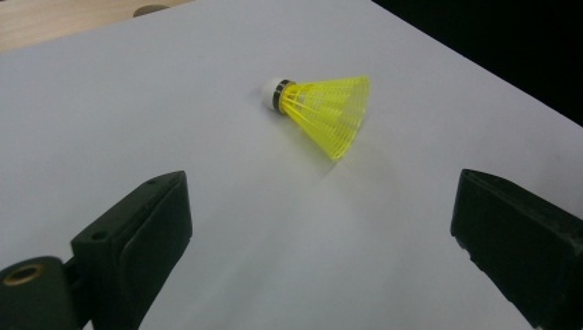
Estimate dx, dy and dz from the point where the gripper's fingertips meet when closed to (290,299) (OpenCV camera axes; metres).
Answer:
(-0.010, 0.070, 0.058)

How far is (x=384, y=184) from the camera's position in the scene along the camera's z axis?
23.4cm

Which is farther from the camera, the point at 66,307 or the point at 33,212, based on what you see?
the point at 33,212

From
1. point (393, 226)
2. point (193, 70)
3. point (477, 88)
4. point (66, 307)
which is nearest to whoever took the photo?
point (66, 307)

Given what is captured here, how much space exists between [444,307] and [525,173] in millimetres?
173

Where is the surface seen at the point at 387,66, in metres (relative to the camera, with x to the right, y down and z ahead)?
(0.104, -0.109, 0.328)

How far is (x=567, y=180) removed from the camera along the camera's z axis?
0.938 ft

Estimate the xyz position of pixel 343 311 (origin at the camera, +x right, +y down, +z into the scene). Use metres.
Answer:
(0.030, 0.085, 0.174)

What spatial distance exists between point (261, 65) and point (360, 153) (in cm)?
12.6

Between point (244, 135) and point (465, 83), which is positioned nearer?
point (244, 135)

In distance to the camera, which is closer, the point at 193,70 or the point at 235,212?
the point at 235,212

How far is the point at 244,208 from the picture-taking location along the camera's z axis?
7.73 inches

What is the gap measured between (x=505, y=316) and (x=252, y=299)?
0.17 m

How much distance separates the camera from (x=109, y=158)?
0.639ft

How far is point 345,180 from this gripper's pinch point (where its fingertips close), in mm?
119

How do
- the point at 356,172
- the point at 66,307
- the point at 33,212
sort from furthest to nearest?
the point at 356,172 → the point at 33,212 → the point at 66,307

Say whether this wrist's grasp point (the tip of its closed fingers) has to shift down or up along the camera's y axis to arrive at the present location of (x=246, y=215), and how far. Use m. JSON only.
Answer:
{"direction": "down", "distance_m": 0.025}

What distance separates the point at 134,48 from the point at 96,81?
0.05 meters

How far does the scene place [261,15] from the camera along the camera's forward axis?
0.33m

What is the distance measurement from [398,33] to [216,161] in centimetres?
29.7

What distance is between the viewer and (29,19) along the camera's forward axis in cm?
27.6

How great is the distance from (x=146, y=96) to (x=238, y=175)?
3.88 inches

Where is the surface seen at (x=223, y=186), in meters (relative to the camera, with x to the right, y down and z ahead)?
(-0.047, 0.014, 0.203)

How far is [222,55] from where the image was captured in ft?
0.91

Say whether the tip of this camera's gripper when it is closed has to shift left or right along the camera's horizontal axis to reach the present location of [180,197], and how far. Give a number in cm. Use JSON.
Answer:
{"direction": "left", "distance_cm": 4.2}

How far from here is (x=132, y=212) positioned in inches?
2.71

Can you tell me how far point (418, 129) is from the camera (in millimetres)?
281
